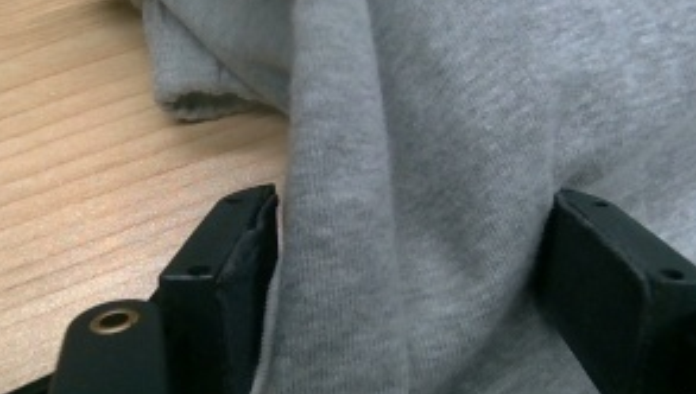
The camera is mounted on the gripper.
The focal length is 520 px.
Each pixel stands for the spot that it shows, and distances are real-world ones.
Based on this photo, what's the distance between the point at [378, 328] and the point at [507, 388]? 2.9 centimeters.
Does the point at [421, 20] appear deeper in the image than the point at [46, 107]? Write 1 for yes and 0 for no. 0
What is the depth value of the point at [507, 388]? 8.6 centimeters.
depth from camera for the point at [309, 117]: 7.7 centimeters.
